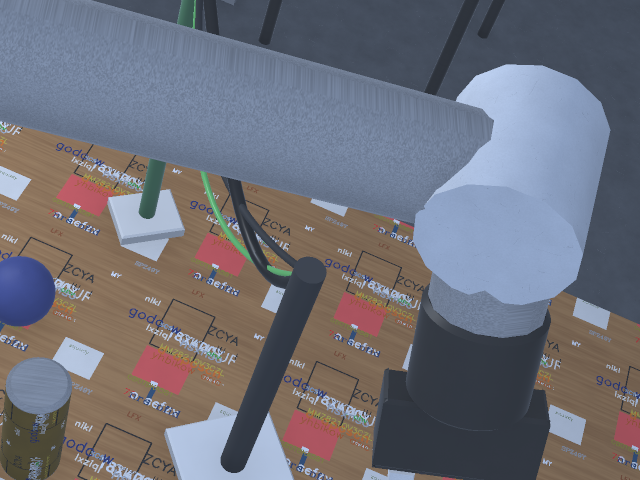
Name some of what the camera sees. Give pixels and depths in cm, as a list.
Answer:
- ball (24, 291): 112.7 cm

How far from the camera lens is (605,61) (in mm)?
2898

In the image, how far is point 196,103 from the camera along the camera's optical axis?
52.4cm

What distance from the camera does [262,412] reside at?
1.032 meters

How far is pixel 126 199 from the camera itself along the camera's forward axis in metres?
1.278

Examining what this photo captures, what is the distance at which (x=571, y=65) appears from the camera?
2.858m

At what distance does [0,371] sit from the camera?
3.741 feet

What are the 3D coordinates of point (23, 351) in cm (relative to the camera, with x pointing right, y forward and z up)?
(-28.1, 115.9, -10.6)

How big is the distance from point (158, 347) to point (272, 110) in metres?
0.698

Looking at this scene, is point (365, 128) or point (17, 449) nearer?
point (365, 128)

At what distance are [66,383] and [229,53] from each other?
20.90 inches

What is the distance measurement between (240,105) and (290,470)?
66.6 cm

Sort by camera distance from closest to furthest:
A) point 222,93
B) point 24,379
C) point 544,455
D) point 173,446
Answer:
point 222,93 → point 24,379 → point 173,446 → point 544,455

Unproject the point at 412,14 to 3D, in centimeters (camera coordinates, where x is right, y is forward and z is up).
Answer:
(21.4, 283.0, 52.3)

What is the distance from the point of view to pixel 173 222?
127.5 cm

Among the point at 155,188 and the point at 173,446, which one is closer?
the point at 173,446

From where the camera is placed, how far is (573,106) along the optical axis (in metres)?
0.581

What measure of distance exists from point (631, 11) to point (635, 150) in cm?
48.5
